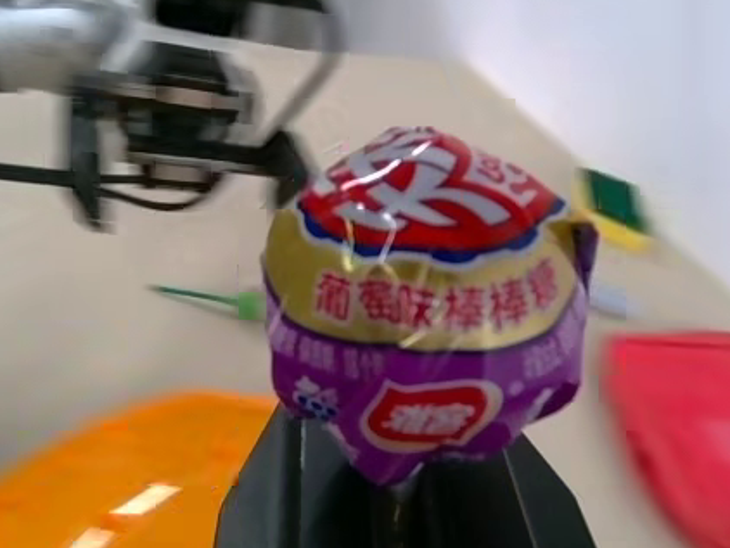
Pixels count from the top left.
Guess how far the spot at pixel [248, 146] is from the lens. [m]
0.344 m
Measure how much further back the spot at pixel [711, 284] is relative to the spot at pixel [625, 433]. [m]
0.210 m
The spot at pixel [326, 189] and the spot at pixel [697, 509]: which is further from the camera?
The spot at pixel [697, 509]
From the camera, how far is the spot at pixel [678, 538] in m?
0.441 m
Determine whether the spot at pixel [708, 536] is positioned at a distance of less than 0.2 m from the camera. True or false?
False
